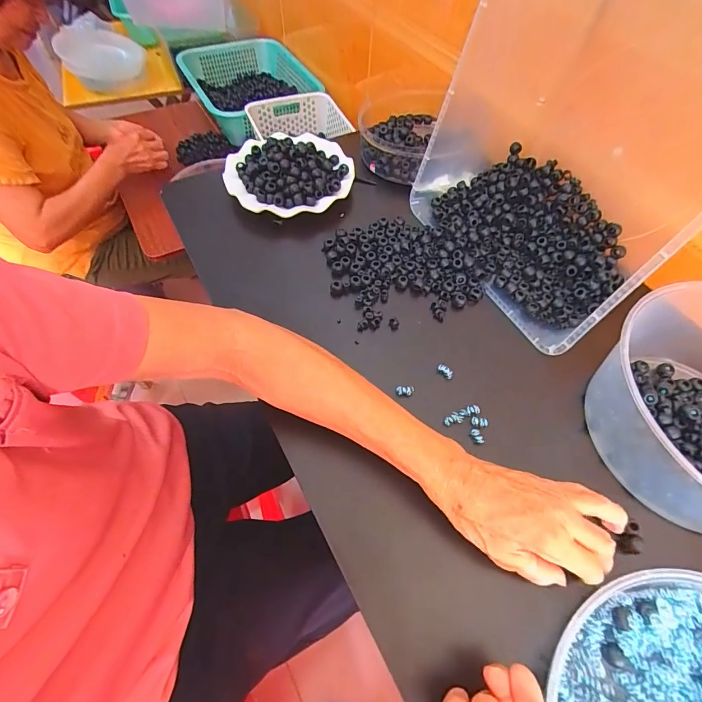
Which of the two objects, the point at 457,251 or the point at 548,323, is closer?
the point at 548,323

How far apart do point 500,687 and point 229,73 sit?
1509 millimetres

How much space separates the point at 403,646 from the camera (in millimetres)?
293

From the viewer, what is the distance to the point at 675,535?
0.327 meters

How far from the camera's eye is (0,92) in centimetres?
70.0

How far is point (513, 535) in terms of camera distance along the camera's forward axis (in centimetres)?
26.7

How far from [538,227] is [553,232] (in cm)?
2.0

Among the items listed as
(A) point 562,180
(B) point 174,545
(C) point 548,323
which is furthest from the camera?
(A) point 562,180

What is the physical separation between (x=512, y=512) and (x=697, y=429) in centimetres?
23.7

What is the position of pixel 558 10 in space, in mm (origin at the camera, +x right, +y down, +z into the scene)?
(248, -408, 442)

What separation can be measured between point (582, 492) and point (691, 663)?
13.0cm

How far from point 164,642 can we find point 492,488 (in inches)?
12.75

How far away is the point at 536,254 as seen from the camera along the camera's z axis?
478 mm

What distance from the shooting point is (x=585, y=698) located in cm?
25.4

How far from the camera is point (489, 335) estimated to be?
0.433 m

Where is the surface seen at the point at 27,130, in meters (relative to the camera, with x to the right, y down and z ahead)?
(-0.657, -0.448, 0.749)

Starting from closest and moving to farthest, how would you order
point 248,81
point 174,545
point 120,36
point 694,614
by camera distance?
1. point 694,614
2. point 174,545
3. point 248,81
4. point 120,36

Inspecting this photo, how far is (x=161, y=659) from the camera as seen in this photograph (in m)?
0.332

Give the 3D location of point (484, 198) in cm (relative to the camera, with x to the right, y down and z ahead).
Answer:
(18.5, -21.1, 50.9)

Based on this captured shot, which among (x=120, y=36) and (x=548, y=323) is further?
(x=120, y=36)

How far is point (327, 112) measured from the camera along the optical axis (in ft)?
3.101

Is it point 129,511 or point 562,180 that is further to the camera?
point 562,180

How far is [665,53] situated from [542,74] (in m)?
0.244
